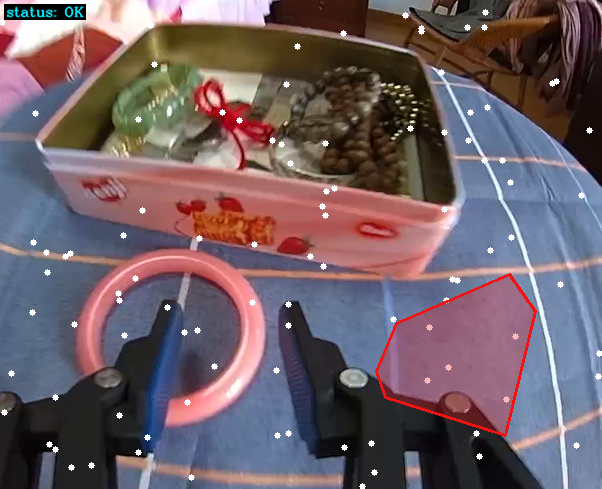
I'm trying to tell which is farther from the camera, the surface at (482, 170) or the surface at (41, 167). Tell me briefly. The surface at (482, 170), by depth.
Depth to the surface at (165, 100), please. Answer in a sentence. It's roughly 186 mm from the lens.
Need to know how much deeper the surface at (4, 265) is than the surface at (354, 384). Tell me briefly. 58 mm farther.
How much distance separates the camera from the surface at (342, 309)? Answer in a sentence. I'd estimate 152 mm.
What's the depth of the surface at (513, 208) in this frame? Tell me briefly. 197 mm.
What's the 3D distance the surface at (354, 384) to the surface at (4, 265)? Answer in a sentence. They're about 177 mm apart.
